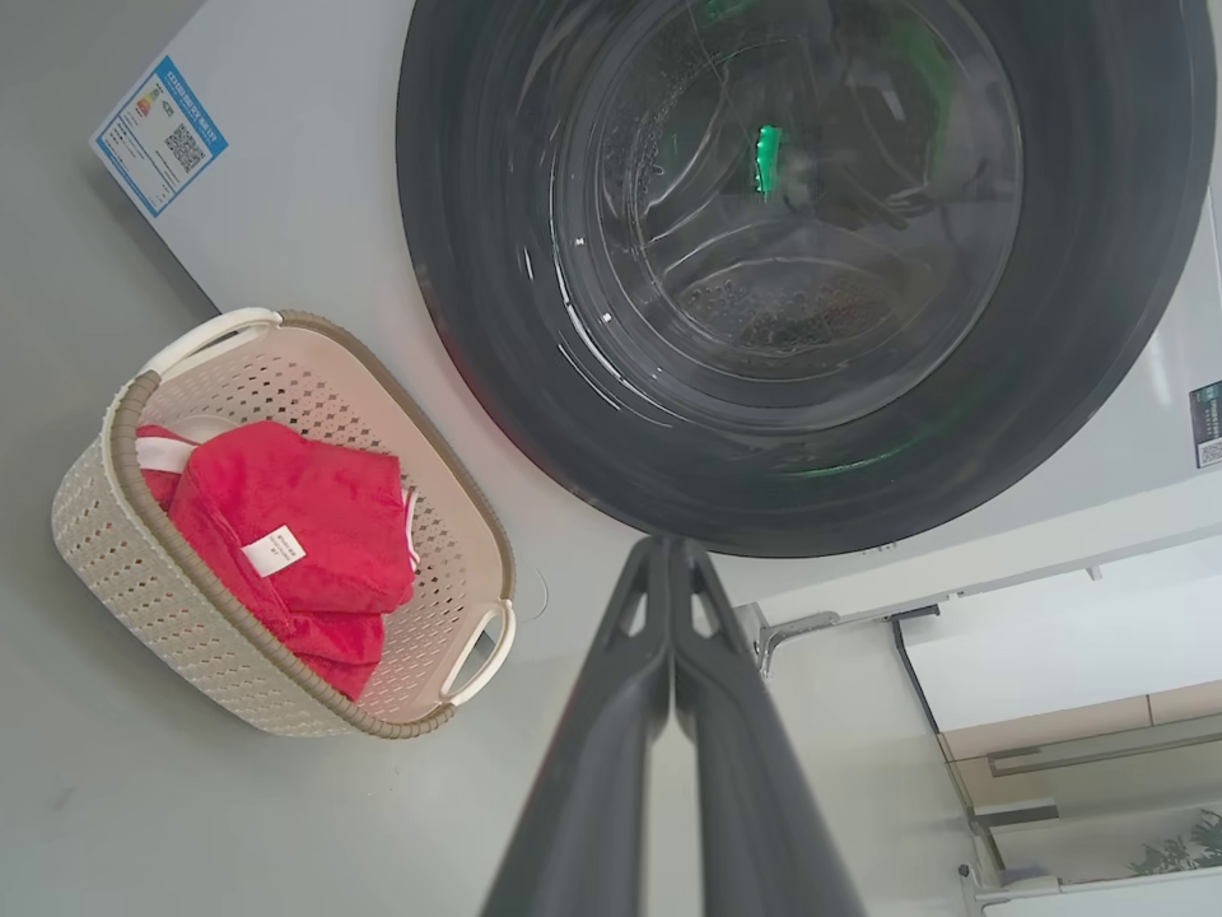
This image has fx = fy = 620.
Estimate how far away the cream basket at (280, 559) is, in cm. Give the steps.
Actual size ≈ 25.2 cm
Endpoints: (172, 668), (423, 417)
Size in pixels = √((423 - 172)² + (668 - 417)²) = 355 px
Depth = focal length × actual size / size in pixels = 620 × 25.2 / 355 = 44.0 cm
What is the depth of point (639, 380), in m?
0.494
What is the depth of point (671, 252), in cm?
48.8
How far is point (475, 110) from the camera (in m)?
0.394
